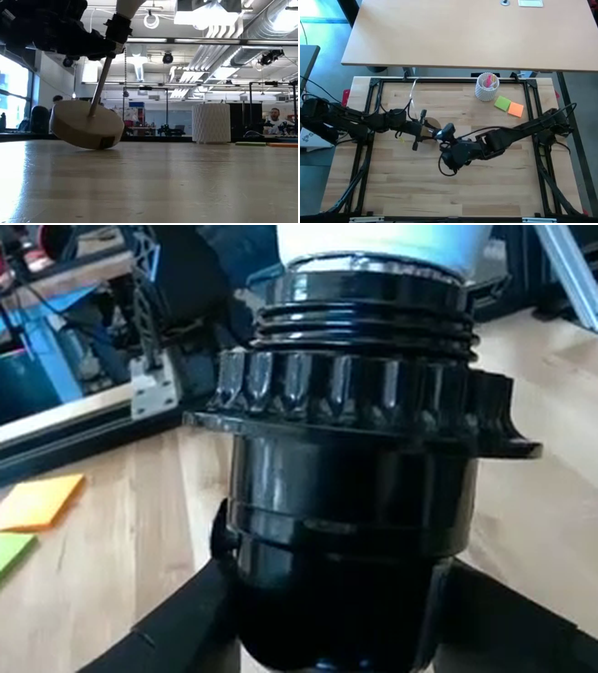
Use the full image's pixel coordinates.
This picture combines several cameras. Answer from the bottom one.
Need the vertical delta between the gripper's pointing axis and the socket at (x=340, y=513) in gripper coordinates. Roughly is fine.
Nudge it 23 mm up.

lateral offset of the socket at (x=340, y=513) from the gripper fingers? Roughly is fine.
Best guess: 3 mm left.

